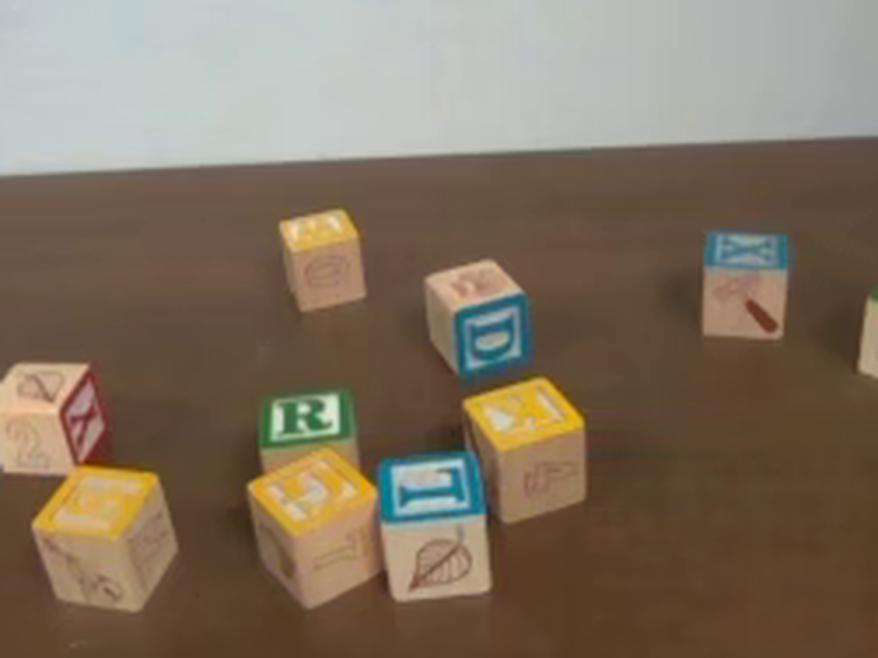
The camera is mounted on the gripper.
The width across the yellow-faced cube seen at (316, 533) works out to 0.038 m.
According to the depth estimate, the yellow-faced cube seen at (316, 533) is 0.332 m from the camera.
